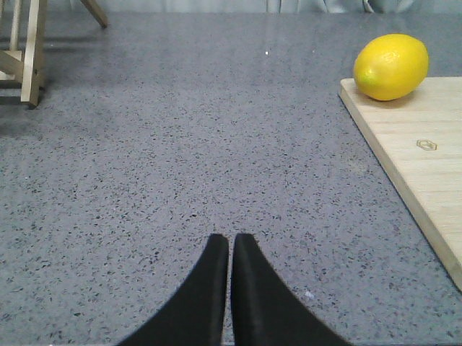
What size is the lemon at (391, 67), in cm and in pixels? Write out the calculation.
Physical size ≈ 6.6 cm
Edges: (383, 35), (399, 97)
Apparent size = √((399 - 383)² + (97 - 35)²) = 64 px
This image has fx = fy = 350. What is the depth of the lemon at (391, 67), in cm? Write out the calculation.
Depth = focal length × physical size / apparent size = 350 × 6.6 / 64 = 36.1 cm
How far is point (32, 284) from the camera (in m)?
0.23
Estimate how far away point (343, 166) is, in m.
0.33
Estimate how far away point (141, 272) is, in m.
0.24
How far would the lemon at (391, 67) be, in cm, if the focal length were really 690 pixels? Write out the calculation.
Depth = focal length × physical size / apparent size = 690 × 6.6 / 64 = 71.2 cm
